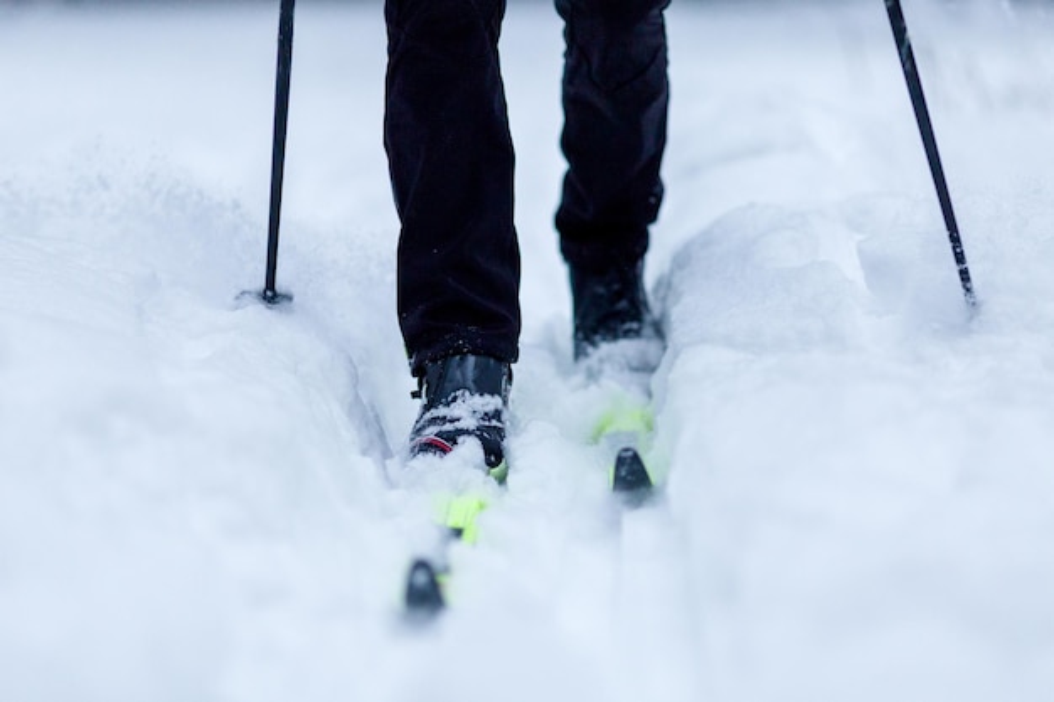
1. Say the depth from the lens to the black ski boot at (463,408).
5.0 ft.
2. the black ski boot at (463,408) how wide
0.3 ft.
